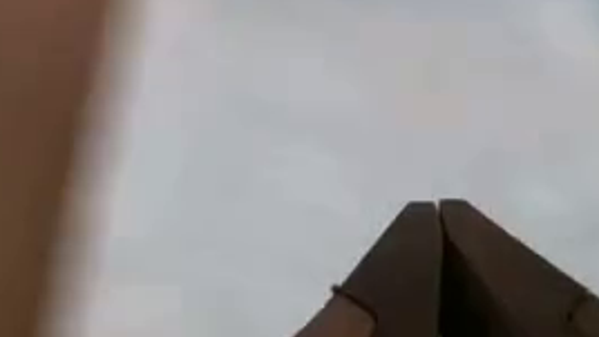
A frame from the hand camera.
I want to know how far the spot at x=150, y=34 is from the camera. I need it in cm.
22.1cm
Please report the distance between the lens and the spot at x=291, y=266. I need it in cm.
17.1cm
Ranking the spot at x=202, y=175 and the spot at x=555, y=333 by distance from the camera, which comes out farther?
The spot at x=202, y=175
Along the viewing direction, how far away is the spot at x=119, y=213, in cm?
18.9cm
The spot at x=90, y=181 is how far from the camera, in cm?
19.6cm
